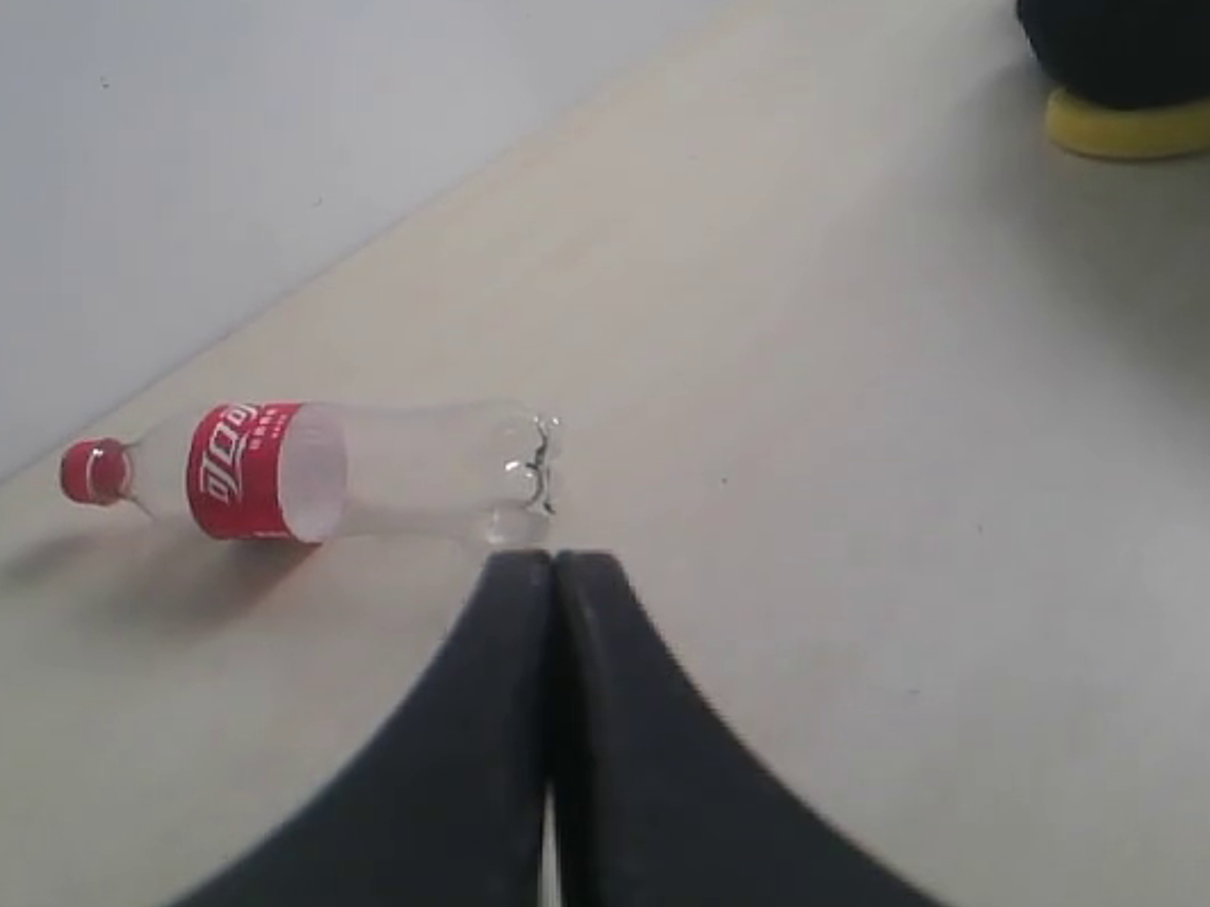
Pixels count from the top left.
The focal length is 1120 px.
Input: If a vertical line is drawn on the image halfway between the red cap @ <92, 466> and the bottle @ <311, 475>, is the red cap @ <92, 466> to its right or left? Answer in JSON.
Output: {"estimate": "left"}
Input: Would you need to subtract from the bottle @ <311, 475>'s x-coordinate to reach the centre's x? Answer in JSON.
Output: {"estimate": "no"}
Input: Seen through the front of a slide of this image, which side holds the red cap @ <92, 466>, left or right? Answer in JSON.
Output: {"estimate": "left"}
